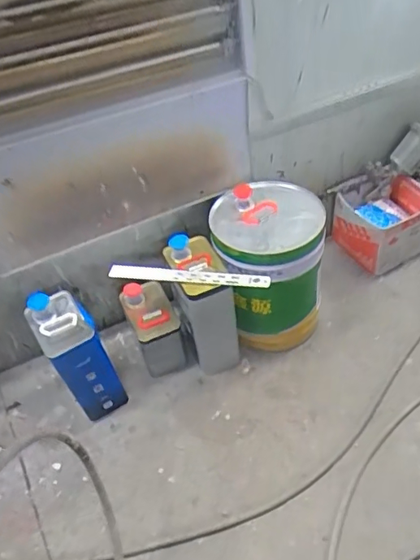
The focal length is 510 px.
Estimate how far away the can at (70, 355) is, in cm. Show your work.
Opposite edges: (37, 292), (105, 416)
Physical span: about 32.4 cm
Span in pixels = sqrt((105 - 37)^2 + (416 - 292)^2) = 141 px
Distance from the camera = focal length * physical span / span in pixels = 510 * 32.4 / 141 = 117.2 cm
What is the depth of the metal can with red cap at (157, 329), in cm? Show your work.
Opposite edges: (136, 282), (174, 372)
Physical span: about 24.5 cm
Span in pixels = sqrt((174 - 136)^2 + (372 - 282)^2) = 98 px
Distance from the camera = focal length * physical span / span in pixels = 510 * 24.5 / 98 = 127.5 cm
